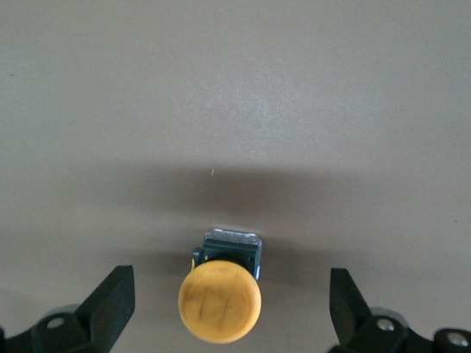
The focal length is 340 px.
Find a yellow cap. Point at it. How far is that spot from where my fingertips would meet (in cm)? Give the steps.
Where the fingertips would meet: at (235, 276), depth: about 16.4 cm
Yellow cap: at (219, 295), depth: about 14.9 cm
Ahead = object depth - fingertip depth = 14.9 - 16.4 = -1.5 cm
Right of the fingertips: about -0.6 cm
Down from the fingertips: about 0.3 cm
Total distance = sqrt(ahead^2 + right^2 + down^2) = sqrt((-1.5)^2 + (-0.6)^2 + 0.3^2) = 1.6 cm
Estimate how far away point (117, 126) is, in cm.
22.8
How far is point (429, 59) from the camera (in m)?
0.225
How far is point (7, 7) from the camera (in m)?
0.226
